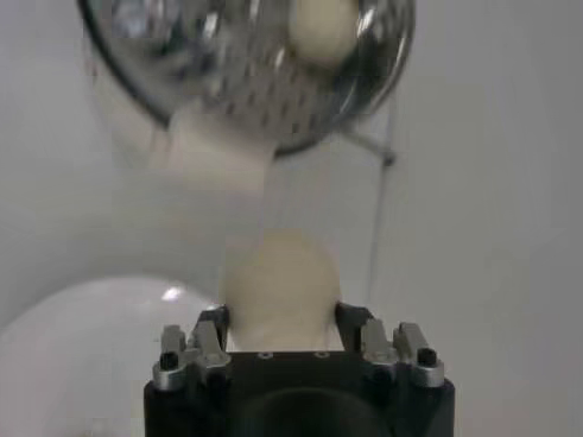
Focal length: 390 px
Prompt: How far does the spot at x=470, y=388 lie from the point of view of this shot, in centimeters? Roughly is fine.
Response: 68 cm

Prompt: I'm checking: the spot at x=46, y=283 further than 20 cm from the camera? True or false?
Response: true

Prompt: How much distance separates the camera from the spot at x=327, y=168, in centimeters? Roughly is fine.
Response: 58 cm

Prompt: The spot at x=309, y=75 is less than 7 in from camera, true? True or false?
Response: false

